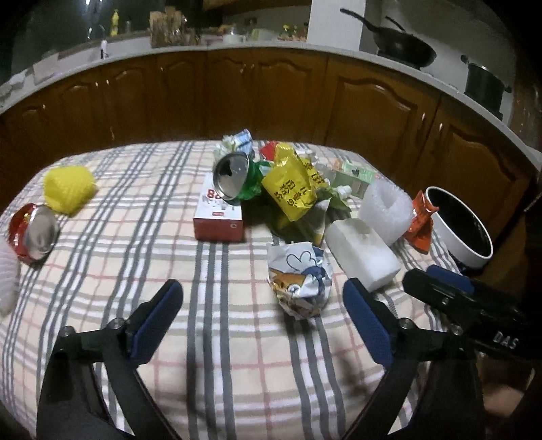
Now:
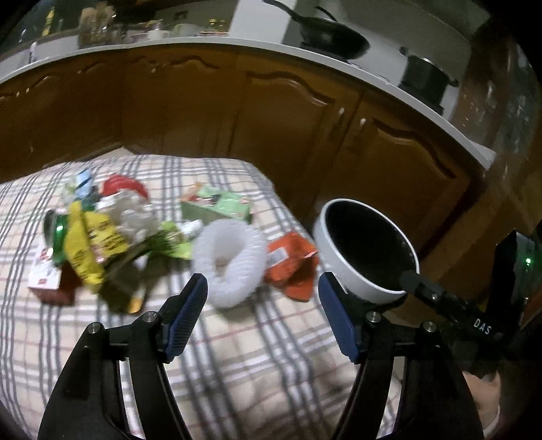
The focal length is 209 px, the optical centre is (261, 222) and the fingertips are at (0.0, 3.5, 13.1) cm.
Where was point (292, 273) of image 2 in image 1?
[422, 226]
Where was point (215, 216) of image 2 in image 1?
[361, 183]
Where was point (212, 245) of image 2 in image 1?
[380, 194]
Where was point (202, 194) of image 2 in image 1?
[344, 168]
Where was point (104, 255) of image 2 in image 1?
[314, 186]
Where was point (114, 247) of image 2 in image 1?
[320, 182]
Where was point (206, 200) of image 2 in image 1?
[349, 173]
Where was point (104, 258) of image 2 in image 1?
[313, 188]
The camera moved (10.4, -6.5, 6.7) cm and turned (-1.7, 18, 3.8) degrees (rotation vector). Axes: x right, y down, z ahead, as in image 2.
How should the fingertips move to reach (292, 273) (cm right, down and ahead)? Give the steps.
In image 1: (422, 226)
Lens distortion: significant, but it mostly cancels in the depth
Corrected for the turn = (422, 226) rotated by (1.7, -18, -3.8) degrees = (335, 213)
Disparity in y = 213 − 273 = -60 px
Pixels from centre = 213 − 222 = -9 px
Depth = (focal length × move down − pixels from centre × move ahead) ÷ disparity = (209 × (-6.5) − (-9) × 6.7) ÷ (-60) = (-1358.5 − (-60.3)) ÷ (-60) = -1298.2 ÷ (-60) = 21.6 cm
Right of the camera ≈ 3.3 cm
Down from the camera ≈ 5.5 cm
From the fingertips = (right, down, depth) − fingertips = (3.3, 5.5, 21.6) − (0.0, 3.5, 13.1) = (3.3, 2.0, 8.5) cm
Would the fingertips close on that exact spot? no
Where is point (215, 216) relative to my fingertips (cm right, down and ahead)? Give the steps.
In image 1: (361, 183)
Lens distortion: too large to triangulate
Depth ≈ 24.6 cm
Right of the camera = (x − centre x) × depth ÷ focal length = (215 − 261) × 24.6 ÷ 209 = -5.4 cm
Down from the camera = (y − centre y) × depth ÷ focal length = (216 − 222) × 24.6 ÷ 209 = -0.7 cm
From the fingertips = (right, down, depth) − fingertips = (-5.4, -0.7, 24.6) − (0.0, 3.5, 13.1) = (-5.4, -4.2, 11.5) cm
Would the fingertips close on that exact spot? no
